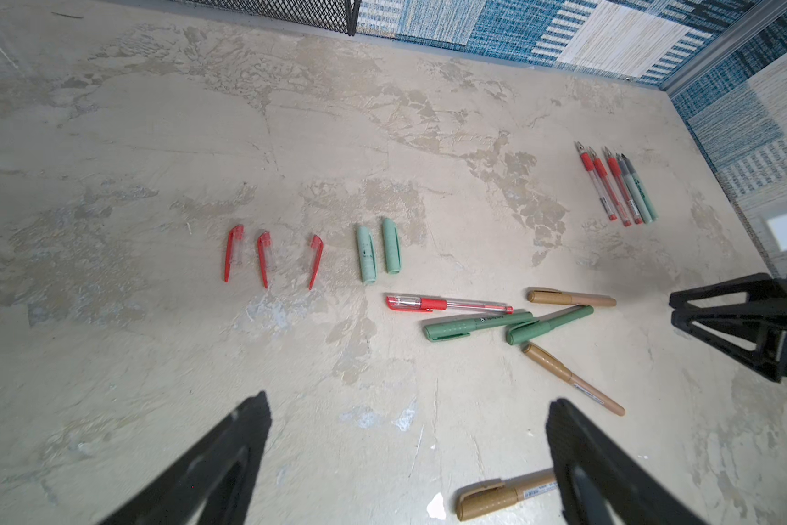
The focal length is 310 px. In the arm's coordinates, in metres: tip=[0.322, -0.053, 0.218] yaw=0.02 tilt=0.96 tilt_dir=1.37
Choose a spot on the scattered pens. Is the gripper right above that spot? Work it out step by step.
Scattered pens: at (478, 324)
Where the gripper would land: (334, 411)
Offset right in the picture ≈ 0.143 m
Offset up in the picture ≈ 0.075 m
Picture right, in the arm's axes = (cos(yaw), sin(yaw)) = (cos(0.02), sin(0.02)) = (1.000, 0.020)
Picture up, in the arm's axes = (-sin(yaw), cos(yaw)) = (-0.020, 1.000)
Move = offset right · picture right + offset up · picture up = 0.143 · (1.000, 0.020) + 0.075 · (-0.020, 1.000) = (0.141, 0.078) m
Target = tip + move = (0.322, -0.053) + (0.141, 0.078) = (0.463, 0.025) m
Length of the move = √(0.141² + 0.078²) = 0.161 m
Lined up (within 0.02 m)? 0.161 ≥ 0.02, so no
